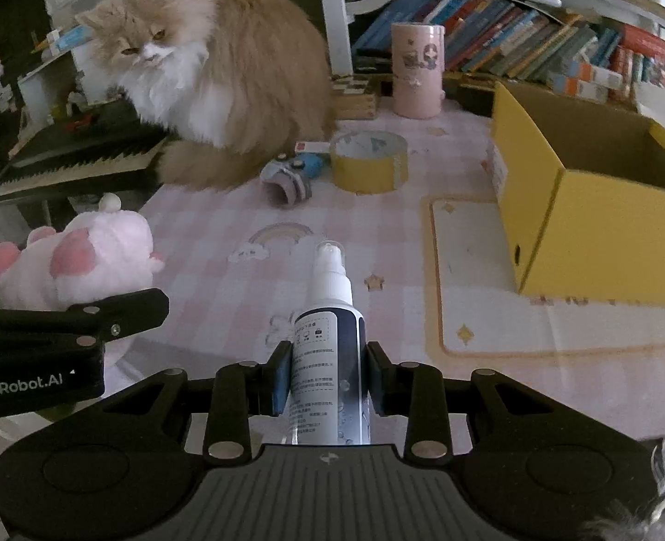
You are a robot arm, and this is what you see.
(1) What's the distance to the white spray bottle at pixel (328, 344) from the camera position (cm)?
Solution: It's roughly 12.4 cm from the lens.
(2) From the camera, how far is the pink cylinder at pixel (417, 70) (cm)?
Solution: The camera is 47.0 cm from the pink cylinder at pixel (417, 70).
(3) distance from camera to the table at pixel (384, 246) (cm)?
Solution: Roughly 31.4 cm from the viewpoint.
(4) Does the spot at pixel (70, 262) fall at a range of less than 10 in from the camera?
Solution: Yep
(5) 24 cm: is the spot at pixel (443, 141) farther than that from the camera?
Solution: Yep
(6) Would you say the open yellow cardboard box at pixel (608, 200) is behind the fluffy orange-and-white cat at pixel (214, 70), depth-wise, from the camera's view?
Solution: Nope
